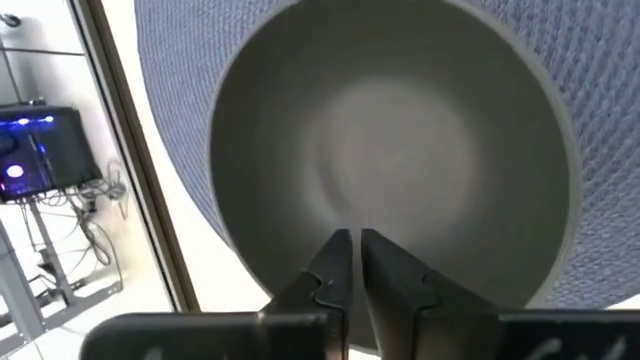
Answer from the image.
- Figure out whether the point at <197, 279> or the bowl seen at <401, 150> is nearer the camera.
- The bowl seen at <401, 150> sits closer.
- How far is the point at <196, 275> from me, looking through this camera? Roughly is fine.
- I'd estimate 13 inches.
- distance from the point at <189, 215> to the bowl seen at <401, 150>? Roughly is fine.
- Approximately 8 inches.
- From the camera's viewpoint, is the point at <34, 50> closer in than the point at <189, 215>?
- no
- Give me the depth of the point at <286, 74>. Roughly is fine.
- Looks like 6 inches.
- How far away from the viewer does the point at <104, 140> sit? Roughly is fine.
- 80 inches from the camera.
